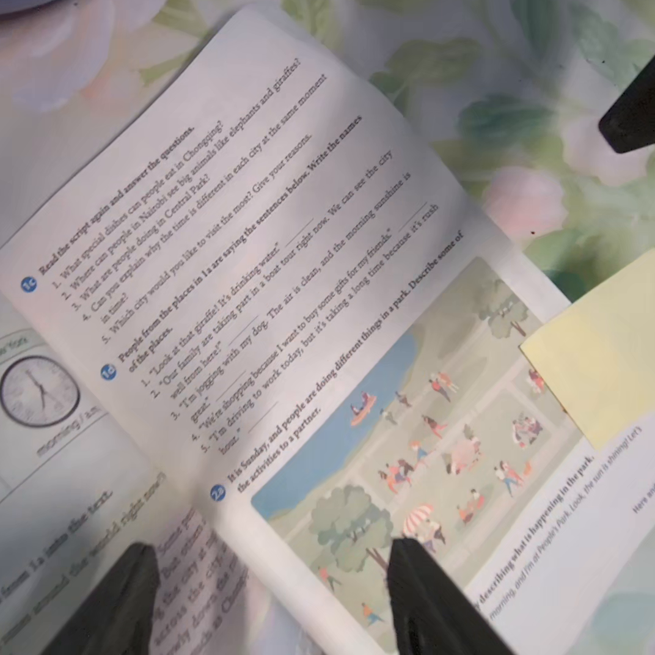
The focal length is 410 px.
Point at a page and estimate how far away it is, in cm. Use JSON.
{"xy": [267, 277], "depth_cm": 17.1}
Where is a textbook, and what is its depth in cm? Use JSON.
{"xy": [226, 371], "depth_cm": 16.5}
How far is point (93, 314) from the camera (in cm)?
16.4
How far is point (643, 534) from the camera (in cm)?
17.7
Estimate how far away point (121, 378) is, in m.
0.163
